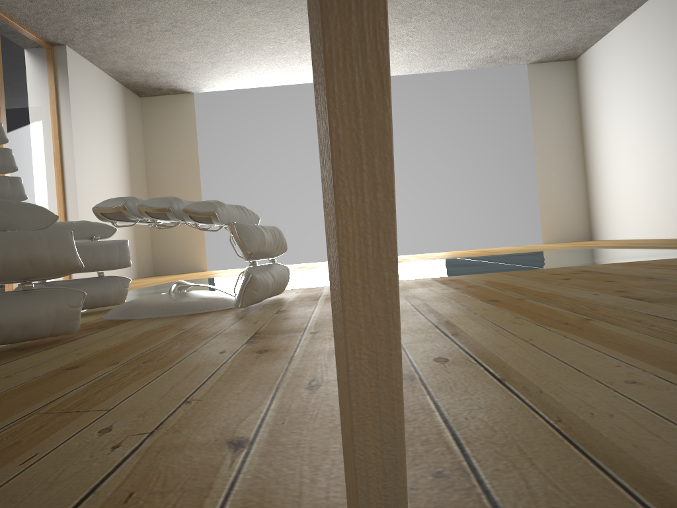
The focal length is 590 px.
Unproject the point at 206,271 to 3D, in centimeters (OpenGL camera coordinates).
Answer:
(-179, -48, -795)

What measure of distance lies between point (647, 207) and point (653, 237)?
13.3 inches

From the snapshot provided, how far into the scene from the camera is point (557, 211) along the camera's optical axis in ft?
25.9

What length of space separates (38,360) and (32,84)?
5.08 meters

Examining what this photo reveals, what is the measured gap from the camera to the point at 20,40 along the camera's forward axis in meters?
5.35

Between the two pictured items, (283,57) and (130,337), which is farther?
(283,57)

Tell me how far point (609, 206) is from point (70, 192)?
6.22 meters

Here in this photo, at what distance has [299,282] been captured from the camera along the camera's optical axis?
137 inches

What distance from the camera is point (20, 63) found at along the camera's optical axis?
17.5 ft

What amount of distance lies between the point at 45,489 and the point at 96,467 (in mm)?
51

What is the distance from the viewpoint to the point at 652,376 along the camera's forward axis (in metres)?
0.73

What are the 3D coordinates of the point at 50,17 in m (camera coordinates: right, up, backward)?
(-2.58, 1.96, -5.26)

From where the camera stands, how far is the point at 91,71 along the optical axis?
21.3ft

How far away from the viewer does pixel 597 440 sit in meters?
0.53

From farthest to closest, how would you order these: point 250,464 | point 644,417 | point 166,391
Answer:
point 166,391
point 644,417
point 250,464

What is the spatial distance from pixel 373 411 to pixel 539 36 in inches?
290

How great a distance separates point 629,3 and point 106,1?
511 centimetres

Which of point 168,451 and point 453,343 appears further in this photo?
point 453,343

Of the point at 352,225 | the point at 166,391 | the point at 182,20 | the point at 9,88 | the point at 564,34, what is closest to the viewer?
the point at 352,225

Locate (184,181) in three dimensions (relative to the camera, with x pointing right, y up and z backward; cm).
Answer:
(-211, 75, -801)

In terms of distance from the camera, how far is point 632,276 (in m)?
2.12

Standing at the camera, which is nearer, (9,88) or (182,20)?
(9,88)

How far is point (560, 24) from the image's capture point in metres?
6.49
